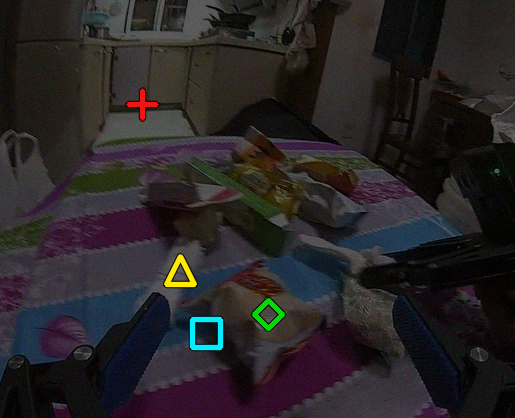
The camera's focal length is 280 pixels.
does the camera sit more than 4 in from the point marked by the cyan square Yes
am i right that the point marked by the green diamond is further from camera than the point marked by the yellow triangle No
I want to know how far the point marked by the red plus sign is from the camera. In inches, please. In camera coordinates, the point marked by the red plus sign has a depth of 107.4 in.
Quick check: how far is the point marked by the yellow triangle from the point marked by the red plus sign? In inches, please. From the point marked by the yellow triangle to the point marked by the red plus sign it is 119.9 in.
